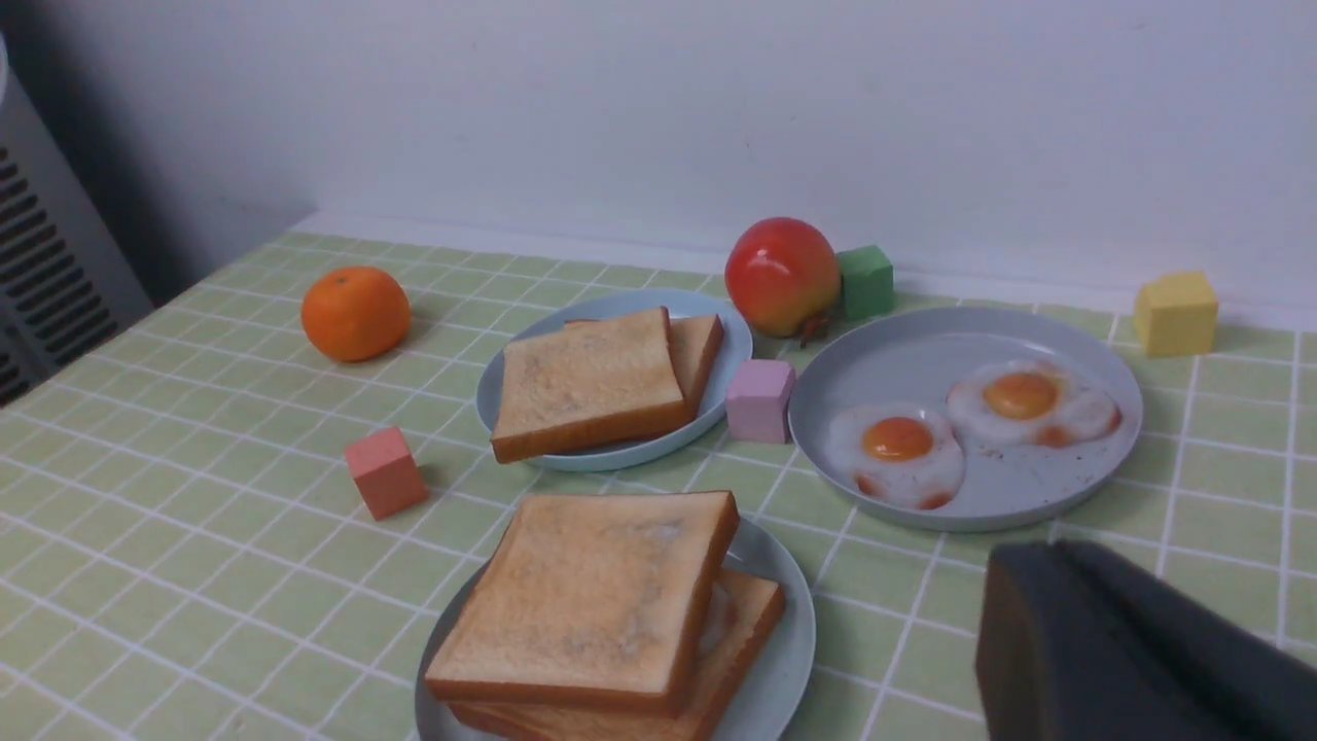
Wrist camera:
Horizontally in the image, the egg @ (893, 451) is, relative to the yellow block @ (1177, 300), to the left.
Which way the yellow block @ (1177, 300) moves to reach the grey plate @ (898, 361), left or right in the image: left.
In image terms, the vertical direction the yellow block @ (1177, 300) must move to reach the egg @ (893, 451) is down.
